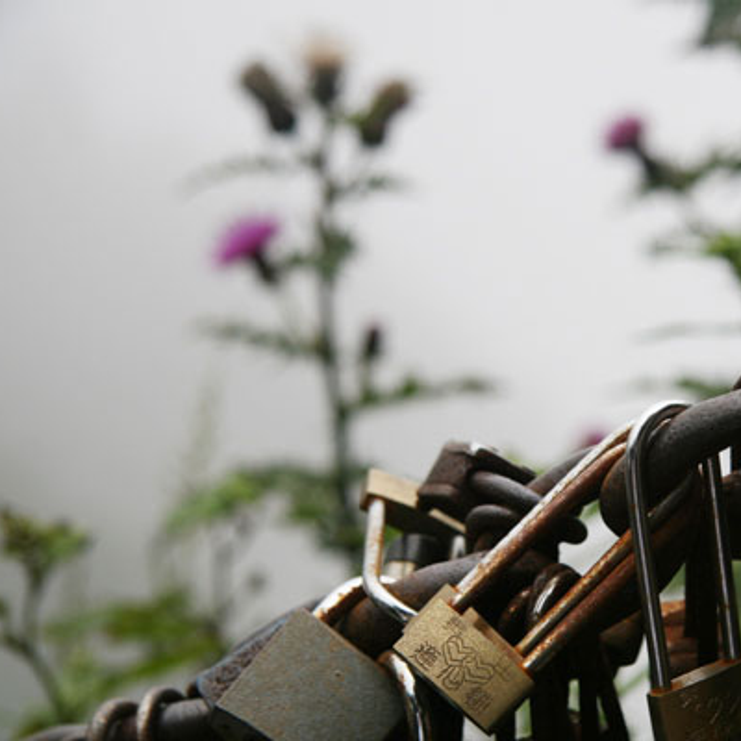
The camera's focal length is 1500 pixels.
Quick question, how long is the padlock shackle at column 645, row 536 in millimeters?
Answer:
The longest visible dimension of the padlock shackle at column 645, row 536 is 72 millimeters.
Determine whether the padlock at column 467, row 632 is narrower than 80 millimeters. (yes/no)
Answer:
yes
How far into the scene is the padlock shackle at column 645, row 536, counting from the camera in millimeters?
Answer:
The camera sees the padlock shackle at column 645, row 536 at a depth of 399 millimeters.
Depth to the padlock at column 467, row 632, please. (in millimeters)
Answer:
The range from the camera to the padlock at column 467, row 632 is 414 millimeters.
